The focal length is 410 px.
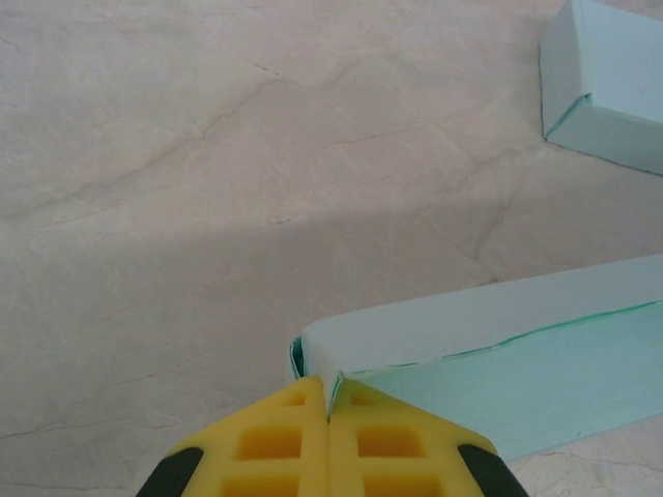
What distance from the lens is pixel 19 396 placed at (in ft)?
0.572

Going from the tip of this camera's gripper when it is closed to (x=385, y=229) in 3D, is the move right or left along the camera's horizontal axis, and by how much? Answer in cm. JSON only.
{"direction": "right", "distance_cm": 3.4}

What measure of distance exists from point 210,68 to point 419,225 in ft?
0.548

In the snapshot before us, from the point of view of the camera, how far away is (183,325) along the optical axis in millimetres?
197

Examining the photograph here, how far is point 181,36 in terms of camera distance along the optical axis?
0.269 metres

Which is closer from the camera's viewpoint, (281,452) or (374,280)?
(281,452)

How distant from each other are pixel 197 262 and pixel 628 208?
281 mm

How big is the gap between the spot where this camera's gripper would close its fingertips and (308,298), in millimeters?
120

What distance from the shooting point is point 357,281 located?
221mm

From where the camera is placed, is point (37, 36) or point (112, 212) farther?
point (37, 36)

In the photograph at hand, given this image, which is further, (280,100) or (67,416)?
(280,100)

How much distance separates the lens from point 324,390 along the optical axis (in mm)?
83

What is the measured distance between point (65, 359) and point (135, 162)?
0.109m

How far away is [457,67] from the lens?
0.300 m

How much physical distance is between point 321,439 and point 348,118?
23.1cm

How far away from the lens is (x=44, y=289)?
19.3 centimetres

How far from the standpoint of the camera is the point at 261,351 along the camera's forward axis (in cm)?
19.8

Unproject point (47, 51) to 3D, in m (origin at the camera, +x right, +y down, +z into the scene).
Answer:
(-0.171, -0.122, 0.247)

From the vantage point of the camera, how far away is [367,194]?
0.244 metres

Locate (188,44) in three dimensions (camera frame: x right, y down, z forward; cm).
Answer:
(-9.1, -13.7, 26.8)

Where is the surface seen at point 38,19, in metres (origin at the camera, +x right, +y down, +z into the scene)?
(-0.182, -0.146, 0.256)

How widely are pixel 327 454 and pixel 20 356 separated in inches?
7.18

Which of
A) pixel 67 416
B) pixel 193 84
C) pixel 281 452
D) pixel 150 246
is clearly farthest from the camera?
pixel 193 84

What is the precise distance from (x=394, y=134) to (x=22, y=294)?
0.737ft

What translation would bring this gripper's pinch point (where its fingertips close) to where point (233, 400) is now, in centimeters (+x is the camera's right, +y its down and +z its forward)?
(-4.3, 3.4, 9.5)

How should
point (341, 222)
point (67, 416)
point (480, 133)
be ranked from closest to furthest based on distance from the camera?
point (67, 416) → point (341, 222) → point (480, 133)

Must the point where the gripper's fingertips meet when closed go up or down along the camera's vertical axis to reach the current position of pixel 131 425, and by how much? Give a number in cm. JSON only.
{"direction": "down", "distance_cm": 4.2}
